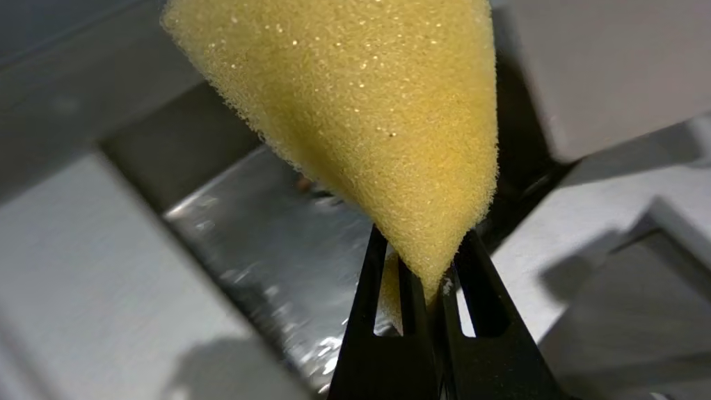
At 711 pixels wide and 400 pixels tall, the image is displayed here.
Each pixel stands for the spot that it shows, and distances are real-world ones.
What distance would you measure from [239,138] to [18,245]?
1.079ft

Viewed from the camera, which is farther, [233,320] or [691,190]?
[691,190]

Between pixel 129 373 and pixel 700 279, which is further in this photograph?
pixel 700 279

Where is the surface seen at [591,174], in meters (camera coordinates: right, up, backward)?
(0.310, 0.033, -0.577)

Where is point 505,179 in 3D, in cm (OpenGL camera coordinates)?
(26.5, 3.6, -78.8)

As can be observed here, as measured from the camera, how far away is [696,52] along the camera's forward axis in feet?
1.182

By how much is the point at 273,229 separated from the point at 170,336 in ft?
0.965

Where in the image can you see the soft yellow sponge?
(360, 99)

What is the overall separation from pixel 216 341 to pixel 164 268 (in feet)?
0.306

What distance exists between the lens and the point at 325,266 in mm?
704

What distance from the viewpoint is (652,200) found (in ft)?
1.875

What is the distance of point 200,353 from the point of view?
0.436 meters

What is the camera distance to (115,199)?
1.613ft

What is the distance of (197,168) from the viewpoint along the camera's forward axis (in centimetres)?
70.7

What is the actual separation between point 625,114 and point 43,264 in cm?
56.9

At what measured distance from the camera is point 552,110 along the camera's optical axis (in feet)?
1.413

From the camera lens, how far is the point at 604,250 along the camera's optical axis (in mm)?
531

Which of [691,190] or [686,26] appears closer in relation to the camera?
[686,26]
